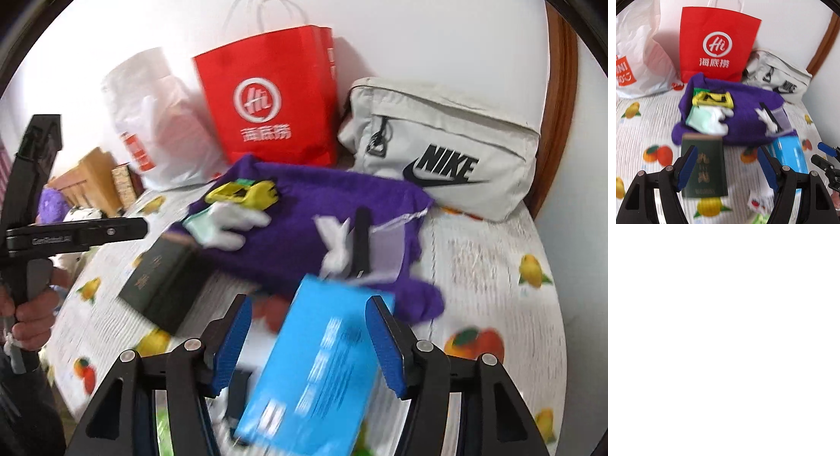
> From this vantage point, how far off is point (661, 145)? In mm, please.
211 mm
> Which of these two is further from the camera: the fruit-print counter seen at (643, 124), point (752, 47)?
point (752, 47)
> how far is it the fruit-print counter seen at (643, 124) to point (796, 134)
In mm, please.
470 mm
> Depth to point (783, 84), please. In mm, please.
378 mm
> Is point (796, 134) nearer the camera than point (743, 97), or is it the reverse?
point (796, 134)
